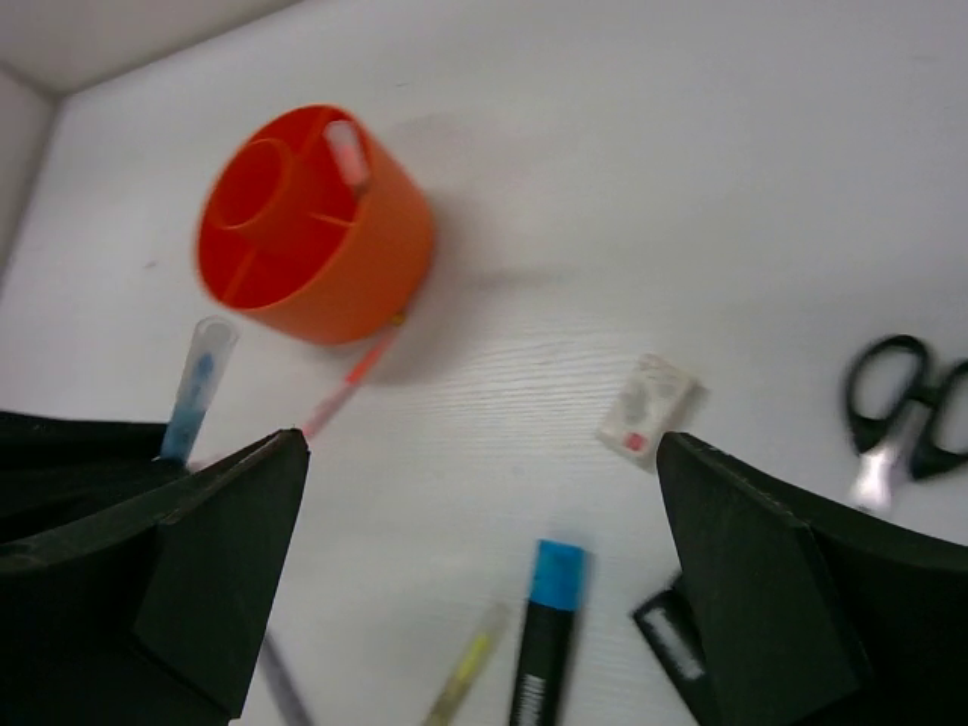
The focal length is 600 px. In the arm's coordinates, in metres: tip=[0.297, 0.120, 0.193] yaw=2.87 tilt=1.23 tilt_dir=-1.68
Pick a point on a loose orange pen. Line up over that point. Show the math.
Loose orange pen: at (351, 378)
Where the gripper would land: (636, 512)
Offset right in the image ≈ -0.196 m
Offset up in the image ≈ 0.101 m
Image right, in the arm's axes = (cos(yaw), sin(yaw)) = (cos(2.87), sin(2.87)) = (-0.963, 0.268)
Image up, in the arm's axes = (-sin(yaw), cos(yaw)) = (-0.268, -0.963)
Move = offset right · image right + offset up · image up = -0.196 · (-0.963, 0.268) + 0.101 · (-0.268, -0.963) = (0.162, -0.150) m
New position = tip + move = (0.297, 0.120) + (0.162, -0.150) = (0.459, -0.030) m
Length of the move = √(0.162² + (-0.150)²) = 0.221 m
Lined up before moving (within 0.02 m)? 0.221 ≥ 0.02, so no
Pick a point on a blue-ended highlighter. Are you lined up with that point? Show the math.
Blue-ended highlighter: at (542, 636)
Where the gripper would land: (636, 512)
Offset right in the image ≈ -0.050 m
Offset up in the image ≈ -0.062 m
Image right, in the arm's axes = (cos(yaw), sin(yaw)) = (cos(2.87), sin(2.87)) = (-0.963, 0.268)
Image up, in the arm's axes = (-sin(yaw), cos(yaw)) = (-0.268, -0.963)
Move = offset right · image right + offset up · image up = -0.050 · (-0.963, 0.268) + (-0.062) · (-0.268, -0.963) = (0.065, 0.046) m
New position = tip + move = (0.297, 0.120) + (0.065, 0.046) = (0.362, 0.166) m
Length of the move = √(0.065² + 0.046²) = 0.080 m
Lined up (within 0.02 m)? 0.080 ≥ 0.02, so no
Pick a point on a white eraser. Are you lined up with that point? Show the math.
White eraser: at (648, 406)
Where the gripper would land: (636, 512)
Offset right in the image ≈ 0.013 m
Offset up in the image ≈ 0.053 m
Image right, in the arm's axes = (cos(yaw), sin(yaw)) = (cos(2.87), sin(2.87)) = (-0.963, 0.268)
Image up, in the arm's axes = (-sin(yaw), cos(yaw)) = (-0.268, -0.963)
Move = offset right · image right + offset up · image up = 0.013 · (-0.963, 0.268) + 0.053 · (-0.268, -0.963) = (-0.027, -0.048) m
New position = tip + move = (0.297, 0.120) + (-0.027, -0.048) = (0.270, 0.072) m
Length of the move = √((-0.027)² + (-0.048)²) = 0.055 m
Lined up (within 0.02 m)? 0.055 ≥ 0.02, so no
